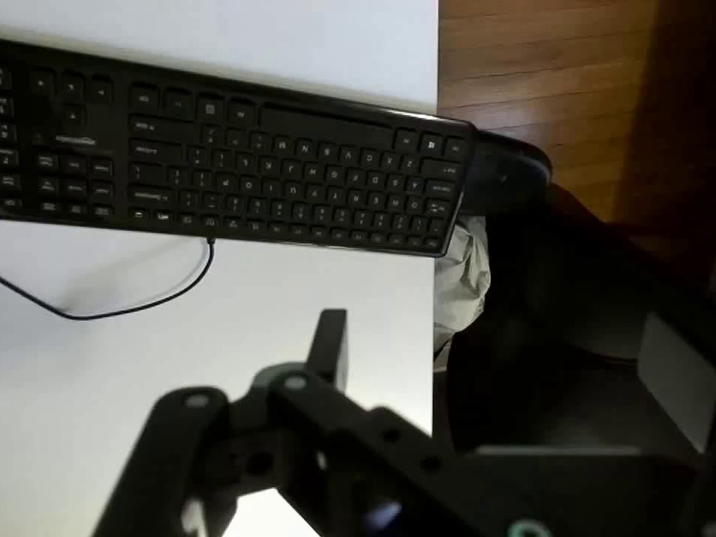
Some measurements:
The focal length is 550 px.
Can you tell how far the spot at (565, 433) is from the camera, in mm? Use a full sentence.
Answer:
The distance from the camera to the spot at (565, 433) is 717 mm.
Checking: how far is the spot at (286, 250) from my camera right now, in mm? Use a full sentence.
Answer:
The spot at (286, 250) appears at a camera distance of 533 mm.
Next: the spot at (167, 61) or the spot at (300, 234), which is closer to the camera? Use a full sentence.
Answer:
Between the spot at (167, 61) and the spot at (300, 234), the one closer to the camera is the spot at (167, 61).
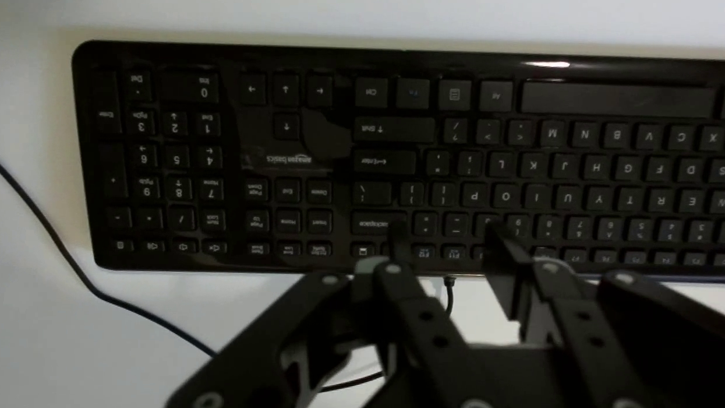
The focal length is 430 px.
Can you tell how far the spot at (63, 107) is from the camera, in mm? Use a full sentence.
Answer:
The distance from the camera to the spot at (63, 107) is 262 mm.
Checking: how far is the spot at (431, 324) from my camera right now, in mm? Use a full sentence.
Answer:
The spot at (431, 324) appears at a camera distance of 94 mm.
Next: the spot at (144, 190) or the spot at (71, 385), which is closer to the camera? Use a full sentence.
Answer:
Between the spot at (144, 190) and the spot at (71, 385), the one closer to the camera is the spot at (144, 190).
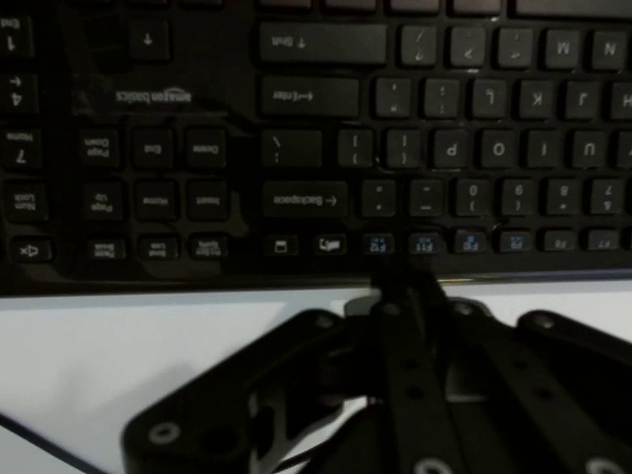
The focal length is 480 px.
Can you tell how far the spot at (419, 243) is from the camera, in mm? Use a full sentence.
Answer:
The distance from the camera to the spot at (419, 243) is 193 mm.
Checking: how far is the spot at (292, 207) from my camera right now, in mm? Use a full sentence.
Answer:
The spot at (292, 207) appears at a camera distance of 185 mm.
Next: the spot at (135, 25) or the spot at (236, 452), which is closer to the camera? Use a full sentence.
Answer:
Between the spot at (135, 25) and the spot at (236, 452), the one closer to the camera is the spot at (236, 452).
